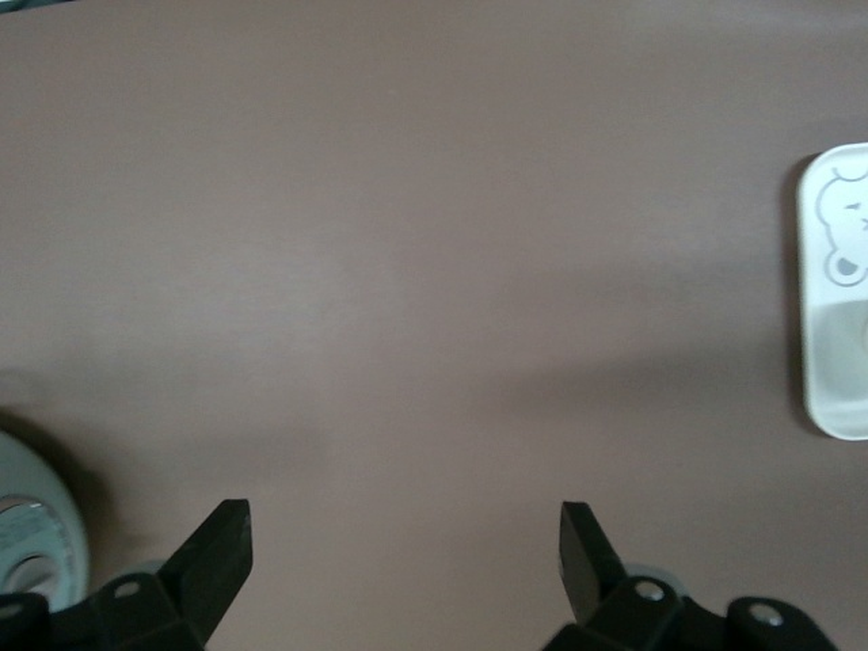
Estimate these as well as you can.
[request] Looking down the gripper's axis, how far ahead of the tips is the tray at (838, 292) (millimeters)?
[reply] 242
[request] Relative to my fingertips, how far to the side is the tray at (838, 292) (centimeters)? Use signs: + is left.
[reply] -31.6
